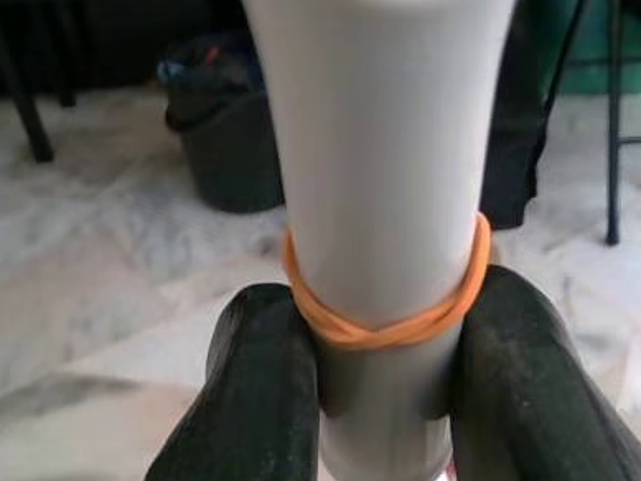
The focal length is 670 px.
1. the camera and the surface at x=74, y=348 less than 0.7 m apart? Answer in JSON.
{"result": false}
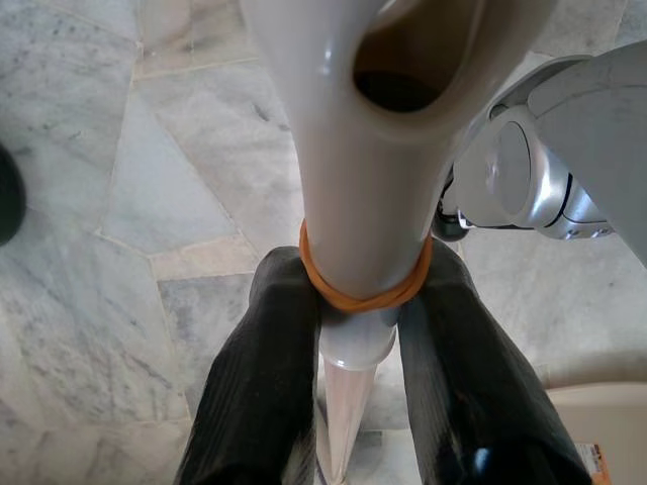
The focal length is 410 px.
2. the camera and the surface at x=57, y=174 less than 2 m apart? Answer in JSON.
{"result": true}
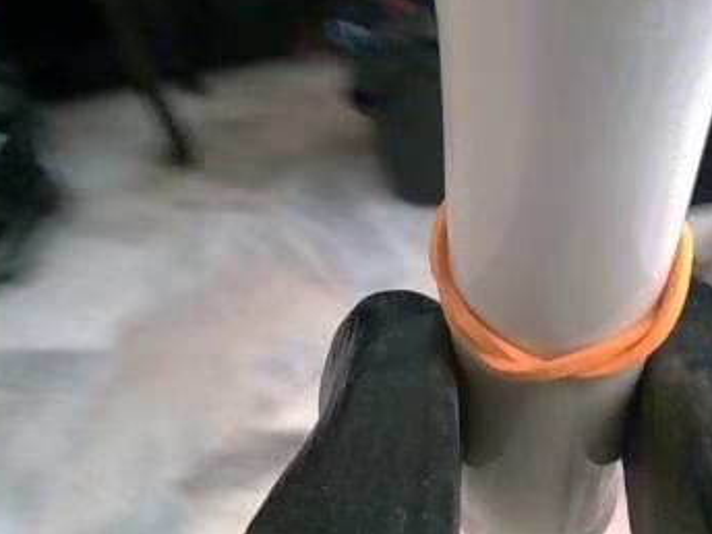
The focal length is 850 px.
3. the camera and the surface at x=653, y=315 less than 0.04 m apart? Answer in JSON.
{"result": false}
